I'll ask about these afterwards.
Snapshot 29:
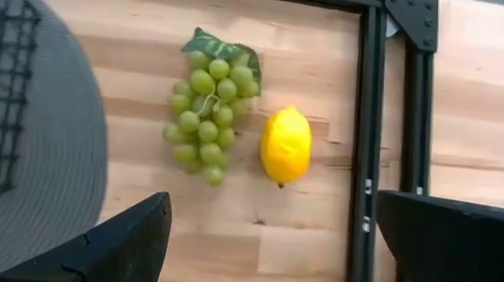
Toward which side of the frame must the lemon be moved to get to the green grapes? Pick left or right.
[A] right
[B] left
[B] left

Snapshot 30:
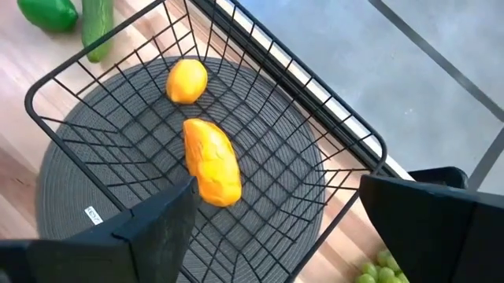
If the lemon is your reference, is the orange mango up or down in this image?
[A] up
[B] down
[B] down

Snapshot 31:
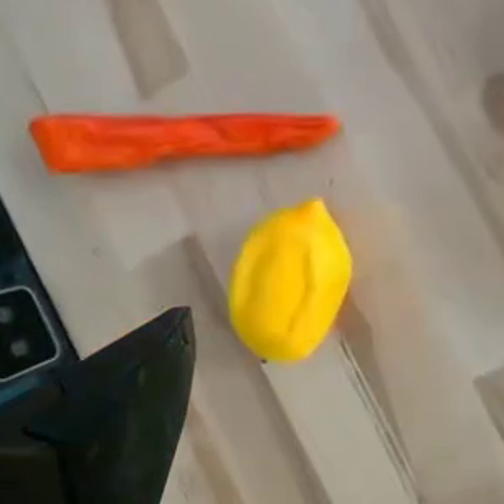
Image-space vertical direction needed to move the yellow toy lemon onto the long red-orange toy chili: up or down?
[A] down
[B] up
[B] up

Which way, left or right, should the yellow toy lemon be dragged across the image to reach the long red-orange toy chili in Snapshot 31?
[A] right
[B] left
[B] left

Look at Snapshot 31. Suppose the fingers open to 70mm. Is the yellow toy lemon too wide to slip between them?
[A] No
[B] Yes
[A] No

